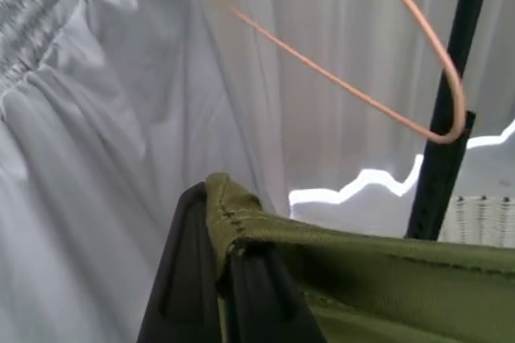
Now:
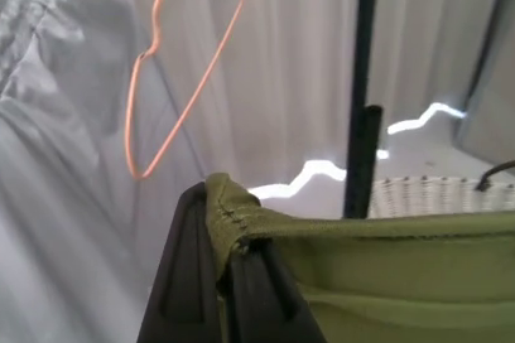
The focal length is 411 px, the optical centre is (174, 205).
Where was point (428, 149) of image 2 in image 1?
[505, 167]
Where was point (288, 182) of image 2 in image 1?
[338, 189]
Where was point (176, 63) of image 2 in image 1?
[231, 57]
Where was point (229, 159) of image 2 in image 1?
[276, 161]
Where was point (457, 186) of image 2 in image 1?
out of view
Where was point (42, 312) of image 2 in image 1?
[70, 318]
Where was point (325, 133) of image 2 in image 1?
[385, 141]
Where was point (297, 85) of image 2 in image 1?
[359, 87]
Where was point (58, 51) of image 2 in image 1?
[108, 19]
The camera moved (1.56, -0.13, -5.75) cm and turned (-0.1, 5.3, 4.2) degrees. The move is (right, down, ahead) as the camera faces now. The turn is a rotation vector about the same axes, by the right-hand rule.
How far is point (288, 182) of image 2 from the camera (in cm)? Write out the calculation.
Match in image 1: (338, 189)
Lens distortion: small
With the camera's turn undone = (338, 189) rotated by (0.1, -5.3, -4.2) degrees = (294, 179)
Parallax in x = 294 - 288 = 6 px, too small to triangulate
Depth ≈ 150.8 cm
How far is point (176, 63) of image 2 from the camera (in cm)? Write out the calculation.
Match in image 1: (231, 57)
Lens distortion: small
With the camera's turn undone = (231, 57) rotated by (0.1, -5.3, -4.2) degrees = (182, 55)
Parallax in y = 55 - 63 = -8 px, too small to triangulate
Depth ≈ 107.3 cm
